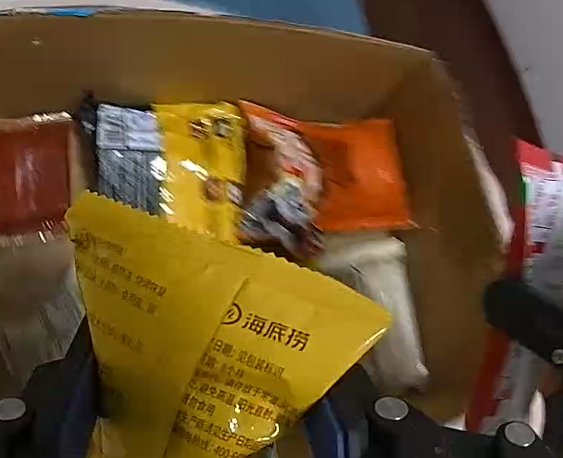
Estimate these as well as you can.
Operator: Of the spot at column 503, row 98 and the spot at column 399, row 384, which one is farther from the camera?
Robot: The spot at column 503, row 98.
Operator: Along the viewing direction, how far away is the spot at column 134, row 384, in cm?
Robot: 9.3 centimeters.
Operator: Hey, which is nearer the camera, the spot at column 247, row 69 or the spot at column 527, row 139?
Robot: The spot at column 247, row 69.
Operator: Say the depth of the spot at column 271, row 327. Use cm.
Robot: 8.8 centimeters.
Operator: Compute the depth of the spot at column 100, row 84 in camera coordinates. Use cm.
Robot: 26.1 centimeters.
Operator: I need the actual distance from the spot at column 271, row 327 to the spot at column 100, row 84, not the on-screen one. Use cm.
Robot: 23.4 centimeters.
Operator: Distance of the spot at column 399, row 384 relative to the spot at column 247, row 69, in cm?
Robot: 24.1 centimeters.
